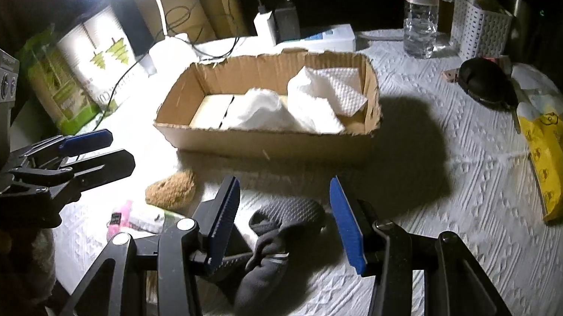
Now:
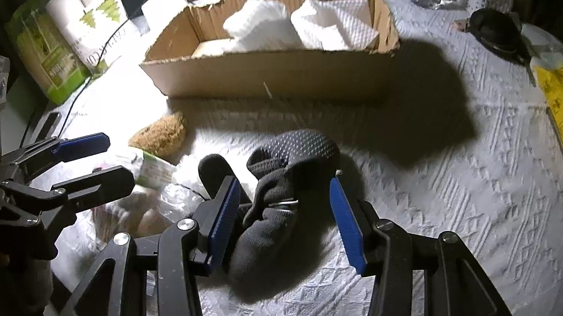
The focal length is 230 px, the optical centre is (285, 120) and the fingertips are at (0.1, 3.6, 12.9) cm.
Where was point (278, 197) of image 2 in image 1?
[273, 251]
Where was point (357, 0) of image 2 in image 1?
[348, 69]
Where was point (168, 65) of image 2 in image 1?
[179, 129]
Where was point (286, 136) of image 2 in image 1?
[280, 202]
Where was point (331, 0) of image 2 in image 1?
[325, 68]
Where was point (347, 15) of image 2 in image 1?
[339, 82]
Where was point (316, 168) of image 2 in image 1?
[303, 231]
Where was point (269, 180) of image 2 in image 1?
[266, 238]
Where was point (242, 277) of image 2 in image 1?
[244, 307]
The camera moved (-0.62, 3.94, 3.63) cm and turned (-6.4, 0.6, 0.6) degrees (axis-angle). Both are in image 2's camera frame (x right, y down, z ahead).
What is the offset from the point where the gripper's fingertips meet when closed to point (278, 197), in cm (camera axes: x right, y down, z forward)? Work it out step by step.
Same point in image 1: (273, 251)
Lens distortion: too large to triangulate
Depth by eye ≈ 14.0 cm
Right of the camera ≈ -0.5 cm
Down from the camera ≈ 4.9 cm
Offset = (right, down, depth) - fingertips = (-0.5, 4.9, 14.0) - (0.1, 3.6, 12.9) = (-0.6, 1.3, 1.1) cm
Between the fingers? maybe
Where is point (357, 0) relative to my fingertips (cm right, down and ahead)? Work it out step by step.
Same point in image 1: (348, 69)
Lens distortion: too large to triangulate
Depth by eye ≈ 21.3 cm
Right of the camera ≈ 7.7 cm
Down from the camera ≈ -12.8 cm
Offset = (right, down, depth) - fingertips = (7.7, -12.8, 21.3) - (0.1, 3.6, 12.9) = (7.6, -16.4, 8.4) cm
Between the fingers? no
